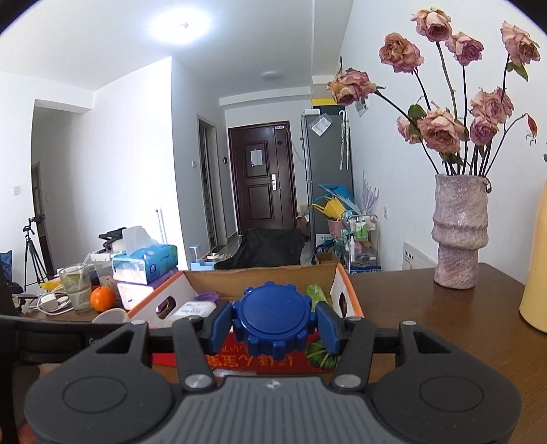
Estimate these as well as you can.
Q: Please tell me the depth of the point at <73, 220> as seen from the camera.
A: 2.82m
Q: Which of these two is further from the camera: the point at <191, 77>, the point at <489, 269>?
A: the point at <191, 77>
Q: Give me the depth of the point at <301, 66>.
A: 2.95m
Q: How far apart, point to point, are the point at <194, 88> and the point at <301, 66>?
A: 1.54m
